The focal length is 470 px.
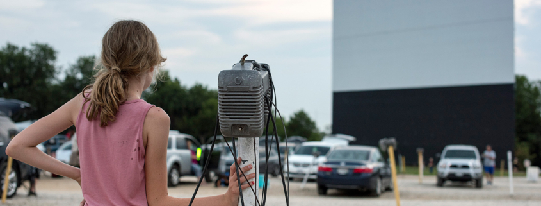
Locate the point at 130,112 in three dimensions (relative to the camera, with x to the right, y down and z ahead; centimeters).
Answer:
(-52, 4, 176)

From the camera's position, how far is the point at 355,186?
43.1 ft

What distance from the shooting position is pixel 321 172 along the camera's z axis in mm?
13656

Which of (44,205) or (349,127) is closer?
(44,205)

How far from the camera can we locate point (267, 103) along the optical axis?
210 cm

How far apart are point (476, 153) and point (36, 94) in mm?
47840

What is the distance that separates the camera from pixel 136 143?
68.4 inches

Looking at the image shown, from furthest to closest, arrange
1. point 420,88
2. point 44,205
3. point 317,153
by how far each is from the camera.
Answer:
point 420,88
point 317,153
point 44,205

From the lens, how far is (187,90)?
62.6 m

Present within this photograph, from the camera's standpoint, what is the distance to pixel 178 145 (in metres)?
16.5

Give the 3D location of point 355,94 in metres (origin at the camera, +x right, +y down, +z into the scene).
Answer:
(8.41, -0.82, 46.28)

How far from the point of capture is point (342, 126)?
4634cm

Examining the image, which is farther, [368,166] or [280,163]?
[368,166]

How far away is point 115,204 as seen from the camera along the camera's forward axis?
69.0 inches

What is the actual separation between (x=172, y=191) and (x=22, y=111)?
471 centimetres

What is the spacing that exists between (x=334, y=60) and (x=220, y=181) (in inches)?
1329

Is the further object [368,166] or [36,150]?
[368,166]

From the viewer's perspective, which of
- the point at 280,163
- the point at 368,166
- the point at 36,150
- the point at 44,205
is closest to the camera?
the point at 36,150

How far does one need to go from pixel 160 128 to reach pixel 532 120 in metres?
72.3

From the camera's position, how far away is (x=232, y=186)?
6.61 ft

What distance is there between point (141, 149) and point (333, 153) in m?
13.2

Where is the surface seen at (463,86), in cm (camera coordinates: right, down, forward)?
(1673, -139, 4056)

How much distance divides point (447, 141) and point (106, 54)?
41.8 metres
